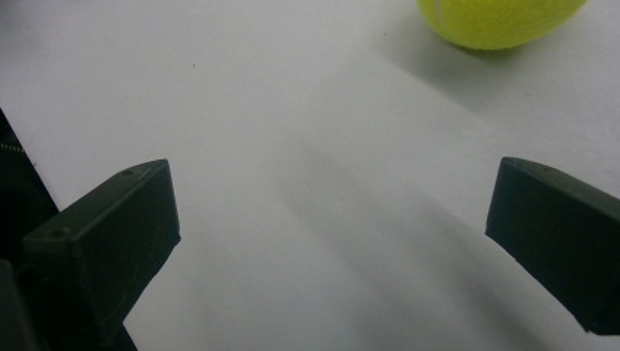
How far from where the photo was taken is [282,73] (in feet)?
0.56

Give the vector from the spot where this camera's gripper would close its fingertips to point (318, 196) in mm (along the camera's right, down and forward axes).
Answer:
(-5, 3, 28)

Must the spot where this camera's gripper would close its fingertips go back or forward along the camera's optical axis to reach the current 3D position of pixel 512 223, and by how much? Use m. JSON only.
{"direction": "back", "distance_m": 0.032}

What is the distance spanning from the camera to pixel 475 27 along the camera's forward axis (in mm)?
115

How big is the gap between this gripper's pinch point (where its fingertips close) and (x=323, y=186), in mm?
29

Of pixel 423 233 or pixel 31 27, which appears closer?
pixel 423 233

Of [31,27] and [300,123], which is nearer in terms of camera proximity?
[300,123]

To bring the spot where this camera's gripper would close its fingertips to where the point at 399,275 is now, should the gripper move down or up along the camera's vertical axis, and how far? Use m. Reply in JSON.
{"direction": "down", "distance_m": 0.031}

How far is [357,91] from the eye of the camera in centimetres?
15.4

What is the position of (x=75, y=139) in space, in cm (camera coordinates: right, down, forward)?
(-14.5, -2.2, 19.6)

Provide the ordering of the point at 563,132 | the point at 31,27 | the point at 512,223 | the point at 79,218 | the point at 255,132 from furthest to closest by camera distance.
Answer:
the point at 31,27 → the point at 255,132 → the point at 563,132 → the point at 512,223 → the point at 79,218

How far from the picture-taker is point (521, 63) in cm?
13.7

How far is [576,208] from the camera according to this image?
64mm

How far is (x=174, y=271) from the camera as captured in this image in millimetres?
145

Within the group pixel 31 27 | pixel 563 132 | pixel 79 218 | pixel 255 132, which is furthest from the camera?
pixel 31 27

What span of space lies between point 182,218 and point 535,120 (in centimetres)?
16.1

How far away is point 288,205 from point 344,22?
105 mm

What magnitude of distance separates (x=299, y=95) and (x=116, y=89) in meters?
0.13

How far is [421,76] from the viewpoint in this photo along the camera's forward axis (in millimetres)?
148

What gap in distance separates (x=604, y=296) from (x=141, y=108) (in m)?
0.21

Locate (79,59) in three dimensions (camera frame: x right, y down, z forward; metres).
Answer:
(-0.165, -0.083, 0.226)

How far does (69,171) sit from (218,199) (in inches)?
4.14

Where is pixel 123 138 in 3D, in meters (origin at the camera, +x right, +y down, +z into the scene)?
(-0.109, -0.022, 0.185)

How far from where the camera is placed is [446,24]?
122 mm

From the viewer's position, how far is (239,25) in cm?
19.3

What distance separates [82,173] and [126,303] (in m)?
0.15

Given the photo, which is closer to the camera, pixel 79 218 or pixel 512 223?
pixel 79 218
